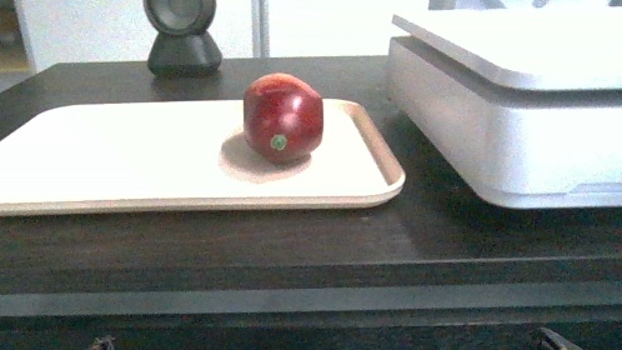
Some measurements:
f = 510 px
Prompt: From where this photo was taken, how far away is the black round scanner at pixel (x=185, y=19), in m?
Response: It's 0.658 m away.

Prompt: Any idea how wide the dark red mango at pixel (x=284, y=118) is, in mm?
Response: The dark red mango at pixel (x=284, y=118): about 57 mm.

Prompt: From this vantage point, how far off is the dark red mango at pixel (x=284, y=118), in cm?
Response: Depth: 35.0 cm.

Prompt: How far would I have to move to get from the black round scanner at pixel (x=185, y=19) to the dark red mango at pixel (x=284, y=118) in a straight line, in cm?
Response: Somewhere around 39.3 cm.

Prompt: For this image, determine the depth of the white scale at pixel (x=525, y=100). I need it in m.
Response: Roughly 0.258 m.

